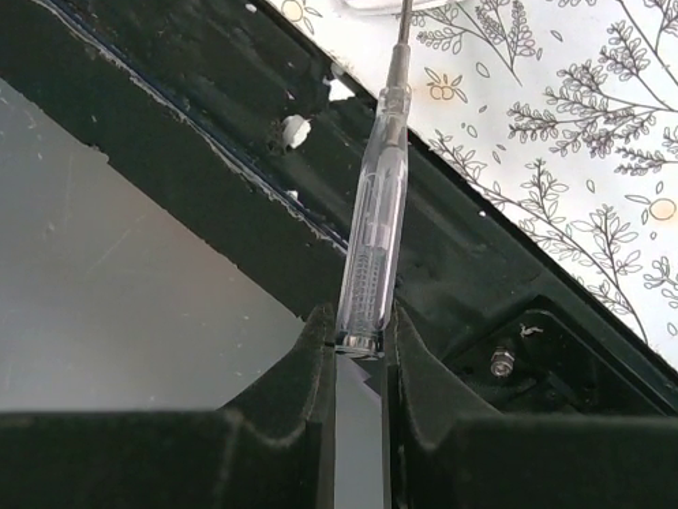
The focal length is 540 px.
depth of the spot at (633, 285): 21.6 centimeters
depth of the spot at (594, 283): 22.1 centimeters
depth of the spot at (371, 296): 12.5 centimeters
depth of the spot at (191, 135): 24.9 centimeters
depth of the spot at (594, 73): 17.9 centimeters
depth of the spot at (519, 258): 23.2 centimeters
